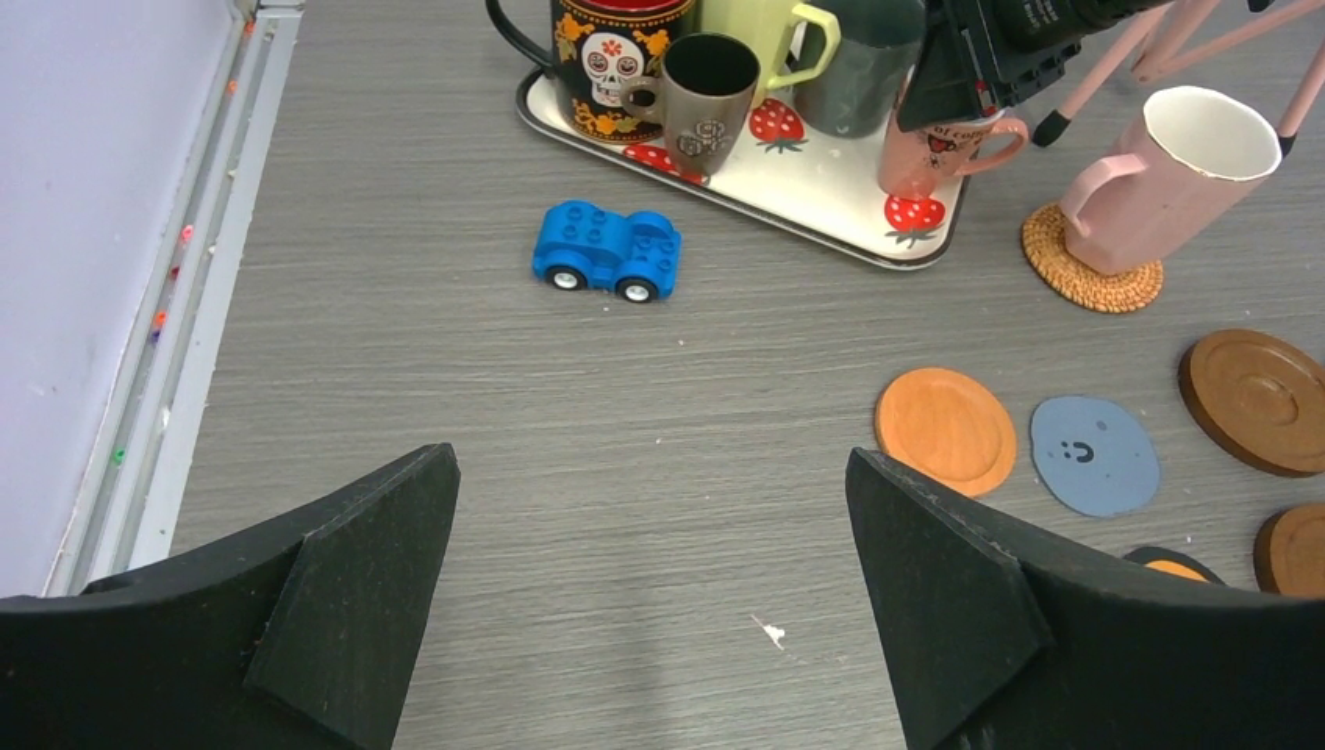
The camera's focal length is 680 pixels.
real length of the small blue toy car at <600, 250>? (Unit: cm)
9.4

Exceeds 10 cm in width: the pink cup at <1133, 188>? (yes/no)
no

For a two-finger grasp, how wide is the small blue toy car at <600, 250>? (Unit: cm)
5.0

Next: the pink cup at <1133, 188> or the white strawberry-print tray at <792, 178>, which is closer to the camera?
pink cup

